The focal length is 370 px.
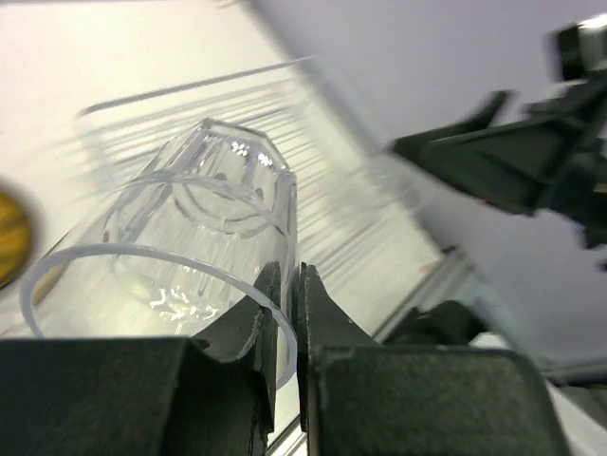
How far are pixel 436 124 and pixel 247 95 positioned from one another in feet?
1.136

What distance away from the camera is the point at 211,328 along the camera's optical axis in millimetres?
87

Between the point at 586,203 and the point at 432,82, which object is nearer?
the point at 586,203

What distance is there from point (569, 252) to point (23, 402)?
0.737m

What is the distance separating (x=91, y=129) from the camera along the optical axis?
49.6cm

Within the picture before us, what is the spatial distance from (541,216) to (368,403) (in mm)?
702

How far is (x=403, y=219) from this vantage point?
0.711 meters

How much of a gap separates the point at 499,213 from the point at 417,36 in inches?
13.38

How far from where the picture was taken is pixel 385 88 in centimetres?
70.4

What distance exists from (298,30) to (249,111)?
0.264 m

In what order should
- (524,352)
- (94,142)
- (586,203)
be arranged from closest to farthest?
1. (586,203)
2. (94,142)
3. (524,352)

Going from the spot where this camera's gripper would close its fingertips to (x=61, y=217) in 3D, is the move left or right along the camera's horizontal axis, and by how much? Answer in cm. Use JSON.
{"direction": "left", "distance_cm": 28.3}

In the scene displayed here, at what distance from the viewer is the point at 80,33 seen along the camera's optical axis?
554 millimetres

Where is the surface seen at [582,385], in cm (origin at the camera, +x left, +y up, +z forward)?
(-49.1, -27.6, 65.7)

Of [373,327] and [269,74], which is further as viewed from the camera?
[269,74]

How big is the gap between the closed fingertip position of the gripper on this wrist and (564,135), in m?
0.203

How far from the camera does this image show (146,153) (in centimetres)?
51.9

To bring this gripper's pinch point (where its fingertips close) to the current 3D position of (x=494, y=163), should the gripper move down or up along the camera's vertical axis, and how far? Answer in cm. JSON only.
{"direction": "up", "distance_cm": 6.8}

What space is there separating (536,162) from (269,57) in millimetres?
631

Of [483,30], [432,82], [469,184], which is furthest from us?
[432,82]

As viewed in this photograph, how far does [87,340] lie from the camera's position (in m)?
0.035

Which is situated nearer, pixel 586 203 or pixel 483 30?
pixel 586 203

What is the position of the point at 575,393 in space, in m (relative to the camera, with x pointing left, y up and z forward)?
(-0.489, -0.299, 0.672)

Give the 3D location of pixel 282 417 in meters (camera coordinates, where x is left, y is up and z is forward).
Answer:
(0.033, -0.226, 0.447)

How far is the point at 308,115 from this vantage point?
2.350ft

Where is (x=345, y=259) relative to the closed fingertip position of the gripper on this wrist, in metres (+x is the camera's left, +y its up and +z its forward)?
(-0.067, -0.022, 0.454)

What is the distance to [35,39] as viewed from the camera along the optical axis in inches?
20.28
